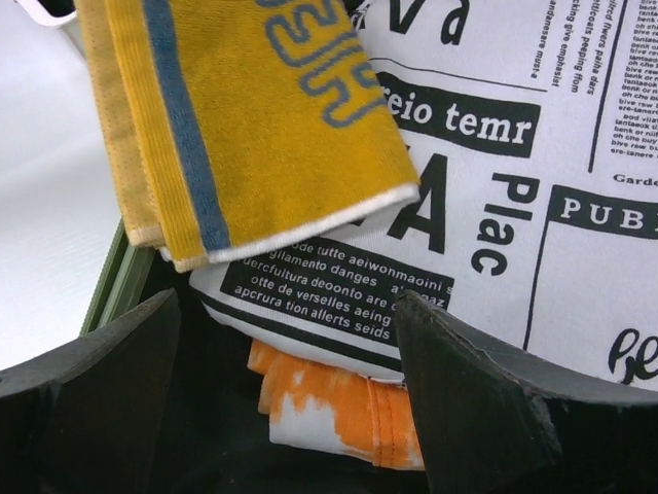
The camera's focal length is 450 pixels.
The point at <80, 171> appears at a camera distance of 32.7 cm.
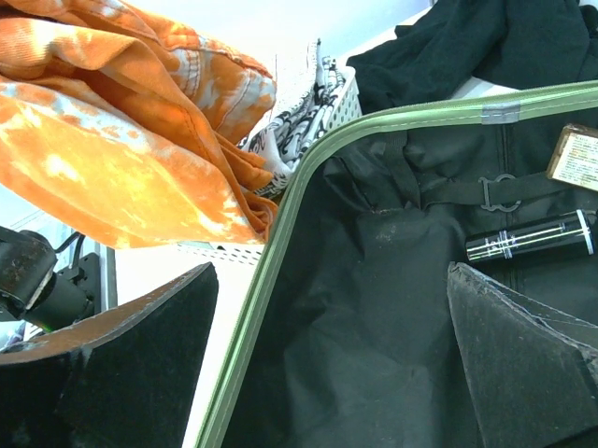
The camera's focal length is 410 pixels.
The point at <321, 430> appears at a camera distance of 31.6 cm.
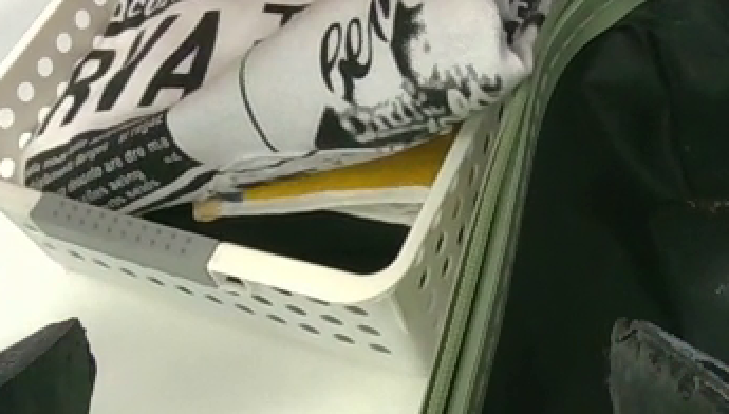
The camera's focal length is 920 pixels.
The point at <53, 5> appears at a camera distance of 40.0 cm.
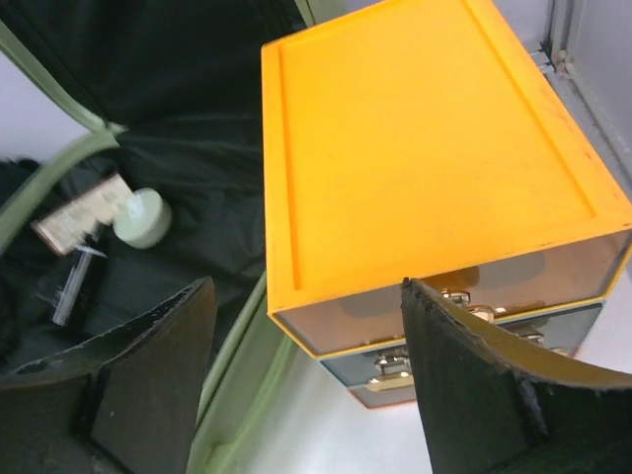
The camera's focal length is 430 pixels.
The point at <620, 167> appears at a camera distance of 47.0 cm.
